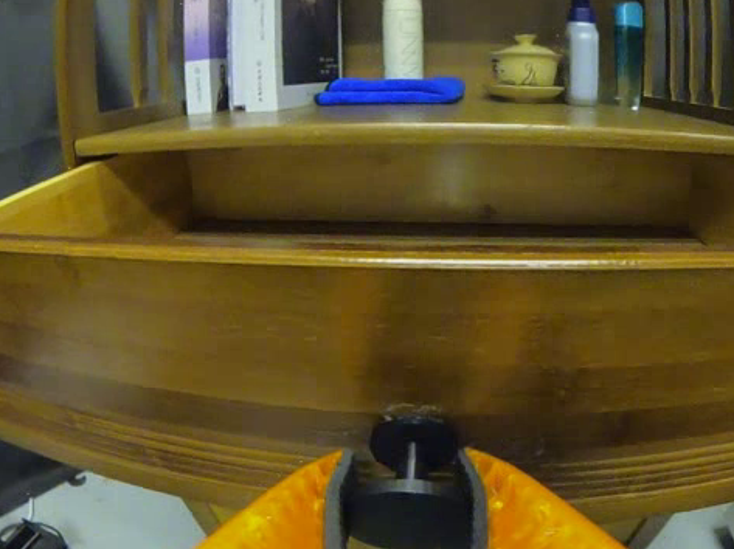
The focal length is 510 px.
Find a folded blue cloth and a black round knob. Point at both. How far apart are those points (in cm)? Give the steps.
Folded blue cloth: at (391, 90), depth ~ 47.6 cm
Black round knob: at (410, 498), depth ~ 11.5 cm
Difference in the image plane ~ 24.9 cm
Depth difference = 47.6 - 11.5 = 36.1 cm
Total distance = sqrt(difference in the image plane**2 + depth difference**2) = sqrt(24.9**2 + 36.1**2) = 43.9 cm
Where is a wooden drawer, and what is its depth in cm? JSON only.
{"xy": [438, 351], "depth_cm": 14.0}
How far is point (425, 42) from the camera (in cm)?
59.4
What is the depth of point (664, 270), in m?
0.125
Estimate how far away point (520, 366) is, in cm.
14.0
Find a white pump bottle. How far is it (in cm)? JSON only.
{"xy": [402, 17], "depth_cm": 48.6}
